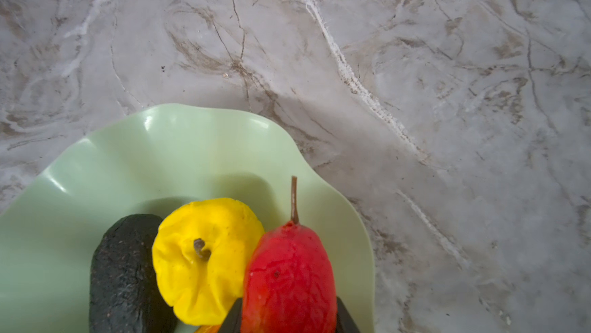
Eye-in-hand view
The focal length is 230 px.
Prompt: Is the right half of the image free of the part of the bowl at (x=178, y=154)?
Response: yes

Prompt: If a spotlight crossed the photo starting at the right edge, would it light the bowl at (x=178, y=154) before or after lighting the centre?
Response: after

